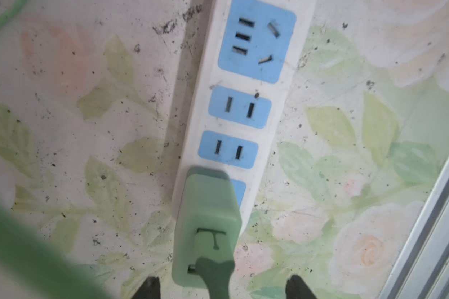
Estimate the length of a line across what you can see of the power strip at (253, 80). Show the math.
Physical size: about 5.0 cm
Edge pixels: (199, 68), (289, 89)
Apparent size = sqrt((289 - 199)^2 + (89 - 68)^2) = 92 px
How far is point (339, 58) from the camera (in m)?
0.159
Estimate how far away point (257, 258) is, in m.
0.203
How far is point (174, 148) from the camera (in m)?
0.171
